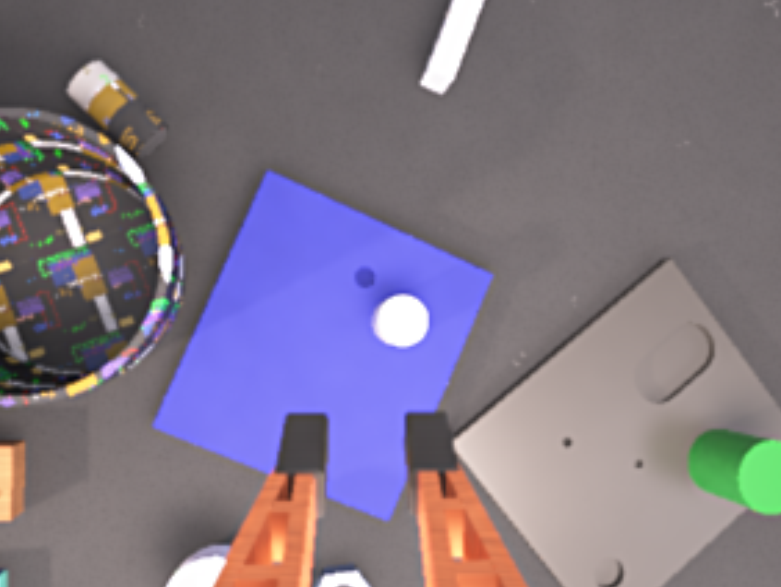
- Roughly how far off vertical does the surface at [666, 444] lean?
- 90 deg
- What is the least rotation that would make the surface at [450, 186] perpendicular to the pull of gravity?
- 0 deg
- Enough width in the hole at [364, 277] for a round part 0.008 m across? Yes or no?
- yes
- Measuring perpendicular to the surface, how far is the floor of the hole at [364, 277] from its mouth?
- 0.008 m
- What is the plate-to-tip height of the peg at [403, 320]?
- 0.030 m
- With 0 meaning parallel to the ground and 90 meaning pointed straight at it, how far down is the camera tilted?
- 81 deg
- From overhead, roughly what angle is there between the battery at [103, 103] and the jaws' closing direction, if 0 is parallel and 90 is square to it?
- 44 deg
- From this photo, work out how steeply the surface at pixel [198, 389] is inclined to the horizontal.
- 0 deg
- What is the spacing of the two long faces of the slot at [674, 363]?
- 0.034 m
